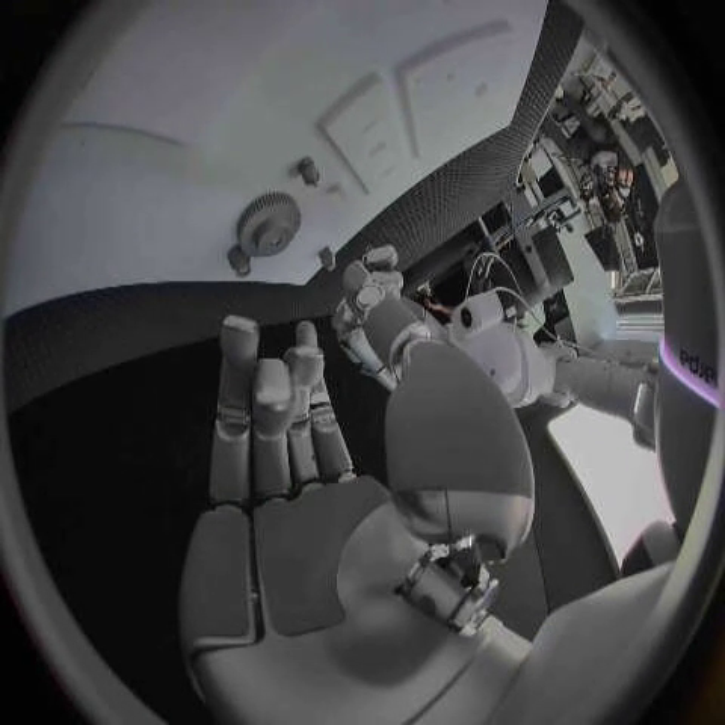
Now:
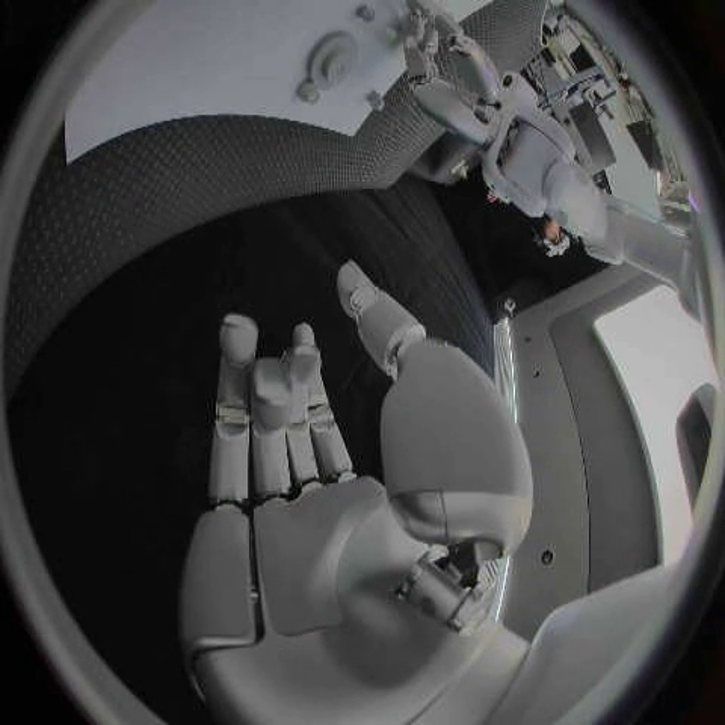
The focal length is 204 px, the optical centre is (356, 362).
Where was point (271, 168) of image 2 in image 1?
[208, 316]
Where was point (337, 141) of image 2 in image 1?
[286, 288]
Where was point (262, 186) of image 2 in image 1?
[199, 330]
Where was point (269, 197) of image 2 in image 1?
[209, 336]
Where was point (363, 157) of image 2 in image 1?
[318, 296]
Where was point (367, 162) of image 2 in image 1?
[324, 299]
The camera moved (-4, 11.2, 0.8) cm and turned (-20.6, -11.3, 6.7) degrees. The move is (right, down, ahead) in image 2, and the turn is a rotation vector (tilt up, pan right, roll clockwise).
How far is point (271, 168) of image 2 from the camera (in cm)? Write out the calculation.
Same point in image 1: (208, 316)
Lens distortion: too large to triangulate
Estimated depth ≈ 23.0 cm
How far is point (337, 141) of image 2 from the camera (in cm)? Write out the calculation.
Same point in image 1: (286, 288)
Lens distortion: too large to triangulate
Estimated depth ≈ 27.5 cm
